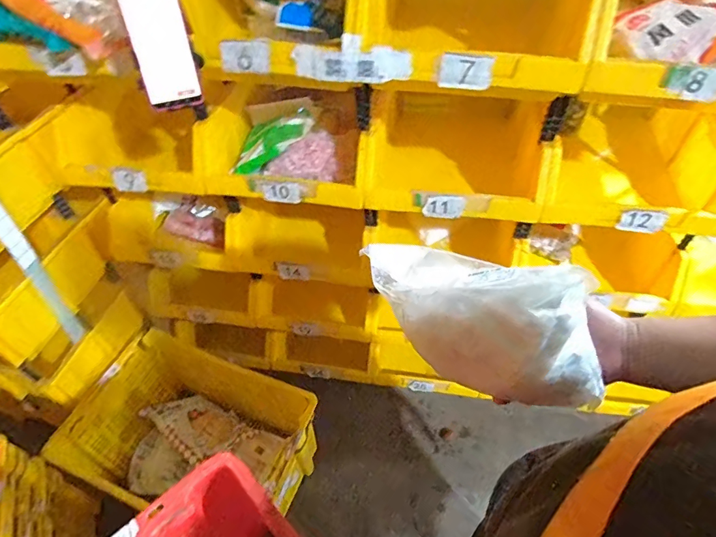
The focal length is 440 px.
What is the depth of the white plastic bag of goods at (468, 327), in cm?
41.3
